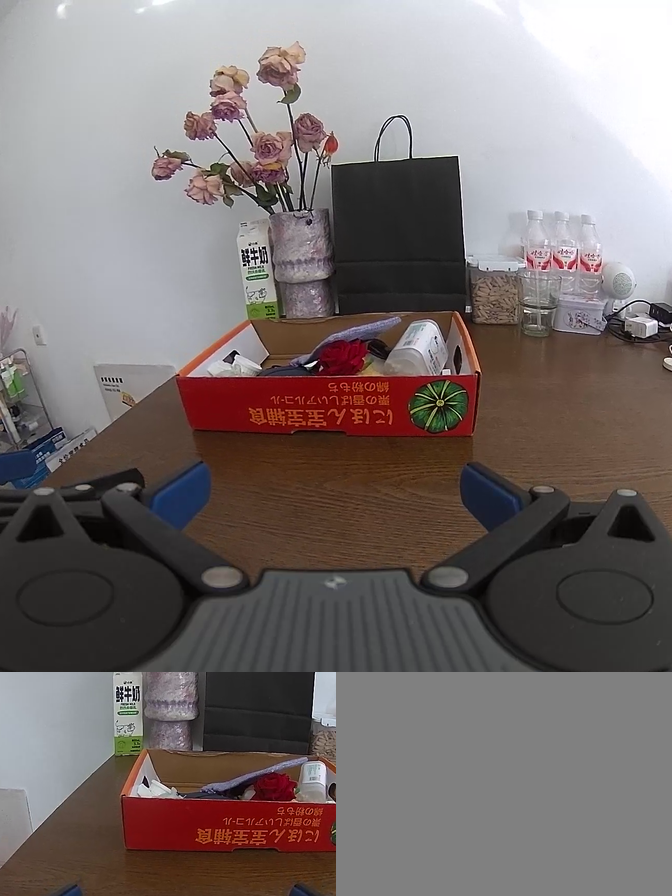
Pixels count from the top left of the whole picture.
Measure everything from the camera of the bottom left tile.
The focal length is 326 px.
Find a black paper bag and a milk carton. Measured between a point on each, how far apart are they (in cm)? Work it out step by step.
Black paper bag: at (261, 687), depth ≈ 70.7 cm
Milk carton: at (128, 709), depth ≈ 76.4 cm
Difference across the image ≈ 31.7 cm
Depth difference = 76.4 − 70.7 = 5.7 cm
Straight-line distance = √(difference across the image² + depth difference²) = √(31.7² + 5.7²) = 32.2 cm
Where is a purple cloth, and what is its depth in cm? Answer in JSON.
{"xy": [255, 777], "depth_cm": 41.8}
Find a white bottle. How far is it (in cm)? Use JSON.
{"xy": [313, 777], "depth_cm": 45.0}
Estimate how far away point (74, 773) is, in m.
0.952
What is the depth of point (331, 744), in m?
0.736
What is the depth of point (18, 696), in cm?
86.8
